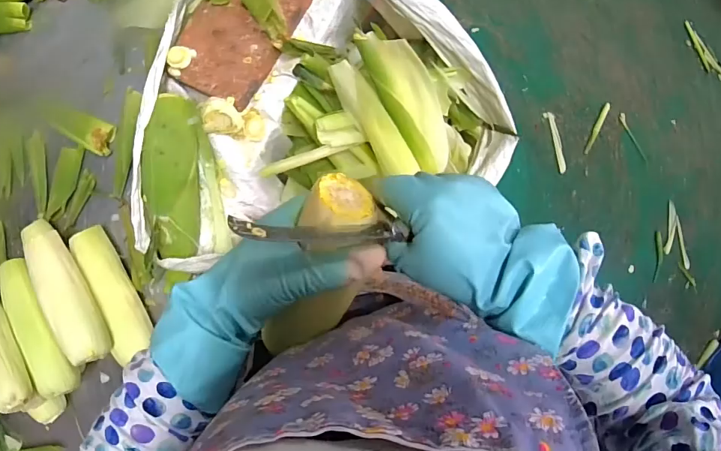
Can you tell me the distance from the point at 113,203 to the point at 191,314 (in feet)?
1.049

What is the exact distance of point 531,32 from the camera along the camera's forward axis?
1421 mm

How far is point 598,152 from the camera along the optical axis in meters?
1.449

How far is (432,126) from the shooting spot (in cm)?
58.1

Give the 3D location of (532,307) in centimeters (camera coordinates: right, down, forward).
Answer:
(12.0, 5.2, 29.9)

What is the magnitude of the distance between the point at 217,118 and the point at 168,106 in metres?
0.059

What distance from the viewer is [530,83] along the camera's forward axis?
142.7 cm

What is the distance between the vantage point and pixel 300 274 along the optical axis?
0.331 m

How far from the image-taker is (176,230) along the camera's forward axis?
48.8 cm

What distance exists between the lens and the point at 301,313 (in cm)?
38.5

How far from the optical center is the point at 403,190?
33.0cm

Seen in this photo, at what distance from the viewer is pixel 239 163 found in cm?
53.7

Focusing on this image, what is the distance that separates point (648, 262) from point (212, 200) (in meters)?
1.579

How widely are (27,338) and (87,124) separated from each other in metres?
0.294

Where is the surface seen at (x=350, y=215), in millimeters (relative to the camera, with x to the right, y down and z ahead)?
(-7, -7, 330)

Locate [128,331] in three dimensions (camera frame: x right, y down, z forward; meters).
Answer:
(-0.283, 0.129, 0.505)

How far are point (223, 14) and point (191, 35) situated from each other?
4.6 centimetres

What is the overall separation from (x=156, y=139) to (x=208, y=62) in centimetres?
10.8
